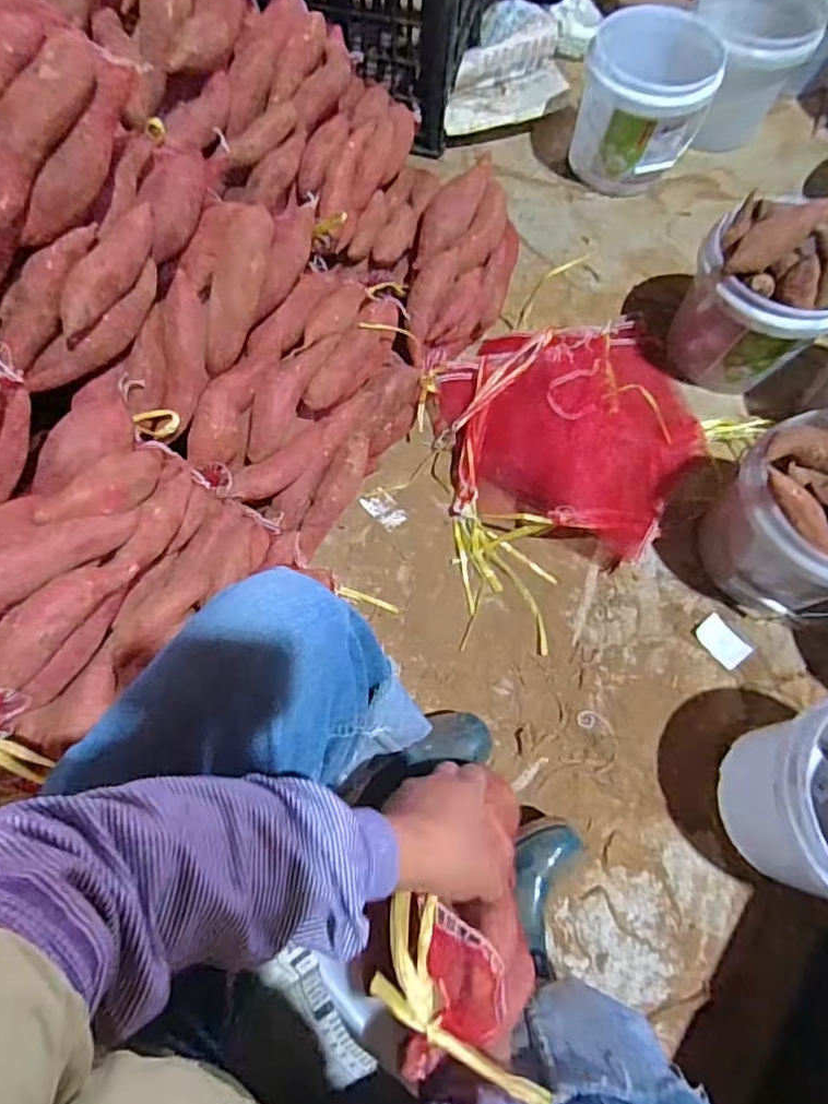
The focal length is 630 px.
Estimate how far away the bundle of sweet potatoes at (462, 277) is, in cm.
93.3
